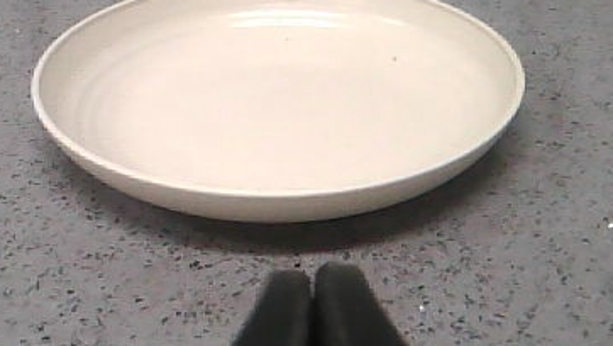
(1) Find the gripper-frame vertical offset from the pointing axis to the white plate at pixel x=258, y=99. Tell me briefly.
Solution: It's 56 mm down.
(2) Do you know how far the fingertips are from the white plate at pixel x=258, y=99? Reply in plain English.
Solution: Straight-line range from the fingertips to the white plate at pixel x=258, y=99: 247 mm.
